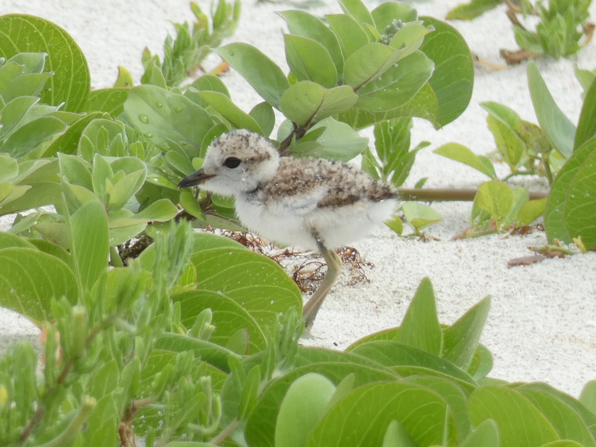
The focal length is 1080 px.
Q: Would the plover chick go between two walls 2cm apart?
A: Nope
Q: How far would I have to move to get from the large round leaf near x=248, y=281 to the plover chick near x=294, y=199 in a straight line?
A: Approx. 9.0cm
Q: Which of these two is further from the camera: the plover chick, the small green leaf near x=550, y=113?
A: The small green leaf
